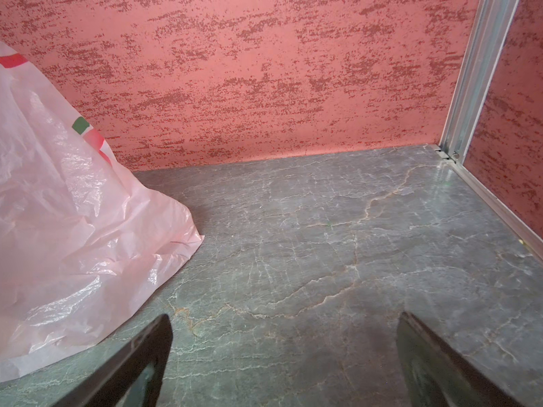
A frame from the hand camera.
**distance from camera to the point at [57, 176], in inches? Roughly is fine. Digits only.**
8

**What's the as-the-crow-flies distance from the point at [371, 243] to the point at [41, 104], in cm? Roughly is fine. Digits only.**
34

